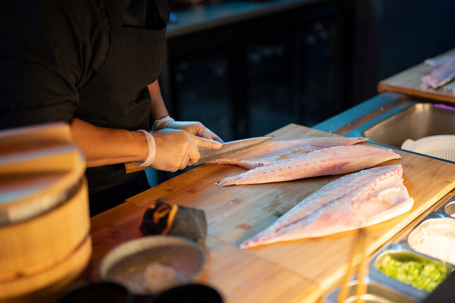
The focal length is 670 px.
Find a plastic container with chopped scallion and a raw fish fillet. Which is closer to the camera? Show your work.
Plastic container with chopped scallion: pixel (415, 271), depth: about 127.1 cm
Raw fish fillet: pixel (314, 164), depth: about 150.9 cm
Compare the depths: 127.1 < 150.9
Closer to the camera: plastic container with chopped scallion
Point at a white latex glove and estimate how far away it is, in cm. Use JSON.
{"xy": [186, 127], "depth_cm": 167.5}
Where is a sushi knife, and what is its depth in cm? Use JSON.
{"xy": [214, 153], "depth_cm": 158.1}
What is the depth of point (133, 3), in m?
1.43
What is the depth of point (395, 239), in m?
1.33
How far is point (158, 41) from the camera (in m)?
1.49
